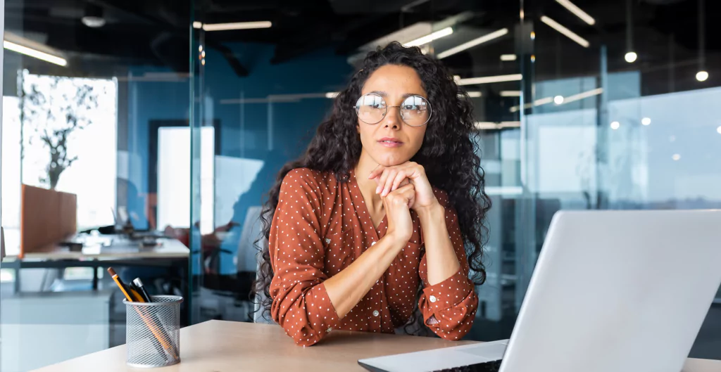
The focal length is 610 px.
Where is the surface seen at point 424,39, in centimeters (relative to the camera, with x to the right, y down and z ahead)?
(38, -88, 367)

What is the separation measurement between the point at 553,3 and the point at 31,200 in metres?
3.17

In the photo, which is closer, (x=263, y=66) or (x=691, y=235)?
(x=691, y=235)

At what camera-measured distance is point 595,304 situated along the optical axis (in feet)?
2.51

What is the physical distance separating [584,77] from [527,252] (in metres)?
1.07

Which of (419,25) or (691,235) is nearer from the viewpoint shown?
(691,235)

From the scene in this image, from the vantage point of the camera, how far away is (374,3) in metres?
3.68

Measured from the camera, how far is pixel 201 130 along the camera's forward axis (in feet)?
11.9

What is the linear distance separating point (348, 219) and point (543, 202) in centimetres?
223

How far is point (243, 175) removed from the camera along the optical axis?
3.71 meters

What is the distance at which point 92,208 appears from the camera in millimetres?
3529

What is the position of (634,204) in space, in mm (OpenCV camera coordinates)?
(1553, 108, 3482)

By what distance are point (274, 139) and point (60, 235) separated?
4.35 feet

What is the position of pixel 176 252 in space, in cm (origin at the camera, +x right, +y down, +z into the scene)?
(-109, 39, 365)

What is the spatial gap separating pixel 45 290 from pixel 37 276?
9 centimetres

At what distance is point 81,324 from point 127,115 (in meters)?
1.21

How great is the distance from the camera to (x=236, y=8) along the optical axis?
3.67 m

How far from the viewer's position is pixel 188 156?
364 cm

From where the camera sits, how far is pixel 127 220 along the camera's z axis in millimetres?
3580

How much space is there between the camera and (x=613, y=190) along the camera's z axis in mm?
3498

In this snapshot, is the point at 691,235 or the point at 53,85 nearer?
the point at 691,235
